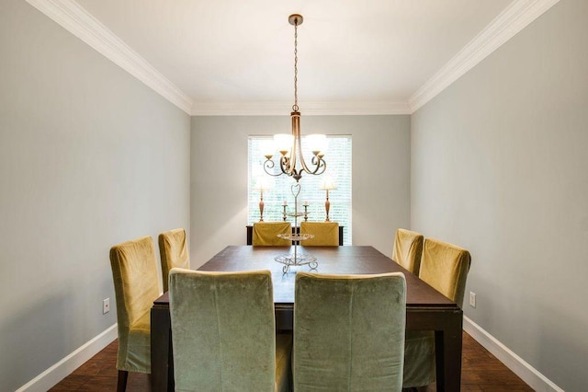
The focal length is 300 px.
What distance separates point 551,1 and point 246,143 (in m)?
3.38

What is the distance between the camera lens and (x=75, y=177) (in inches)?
85.8

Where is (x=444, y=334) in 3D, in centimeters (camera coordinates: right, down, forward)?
(71, 66, 142)

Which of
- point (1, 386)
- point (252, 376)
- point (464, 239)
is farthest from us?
point (464, 239)

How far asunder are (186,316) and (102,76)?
7.36ft

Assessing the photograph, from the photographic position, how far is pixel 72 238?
2156 mm

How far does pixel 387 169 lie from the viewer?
4.25 metres

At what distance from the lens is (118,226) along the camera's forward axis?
2.68 meters

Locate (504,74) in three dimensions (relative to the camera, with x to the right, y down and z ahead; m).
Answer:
(1.61, -0.93, 2.28)

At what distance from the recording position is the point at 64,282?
2.09m

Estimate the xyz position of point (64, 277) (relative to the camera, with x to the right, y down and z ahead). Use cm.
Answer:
(-160, 57, 209)

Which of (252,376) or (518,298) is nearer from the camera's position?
(252,376)

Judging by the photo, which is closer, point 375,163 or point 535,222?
point 535,222

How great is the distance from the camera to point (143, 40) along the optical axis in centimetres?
257

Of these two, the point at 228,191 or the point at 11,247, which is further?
the point at 228,191

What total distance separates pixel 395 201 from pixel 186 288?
3.57 m

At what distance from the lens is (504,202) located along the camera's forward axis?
226 cm

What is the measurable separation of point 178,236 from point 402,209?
120 inches

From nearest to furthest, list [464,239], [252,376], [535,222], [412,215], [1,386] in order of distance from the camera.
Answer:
[252,376]
[1,386]
[535,222]
[464,239]
[412,215]

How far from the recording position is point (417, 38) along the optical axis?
2506 mm

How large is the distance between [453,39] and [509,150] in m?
1.06

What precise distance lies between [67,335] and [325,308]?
80.0 inches

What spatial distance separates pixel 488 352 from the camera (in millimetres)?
2420
